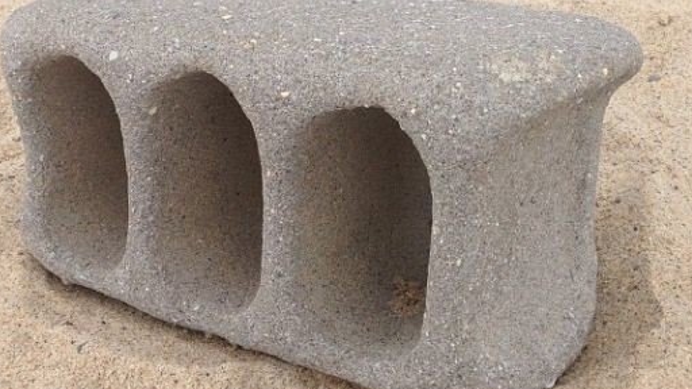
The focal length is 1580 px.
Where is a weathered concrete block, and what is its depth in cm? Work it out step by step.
Position in the image: (327, 170)
Edges: (14, 100), (592, 235)
Size in the image = √((592 - 14)² + (235 - 100)²) = 594 px
Physical size ≈ 34.0 cm
Distance = focal length · physical size / size in the image = 1580 · 34.0 / 594 = 90.4 cm
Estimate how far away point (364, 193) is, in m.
0.934
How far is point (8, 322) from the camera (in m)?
0.976
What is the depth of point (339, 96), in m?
0.837
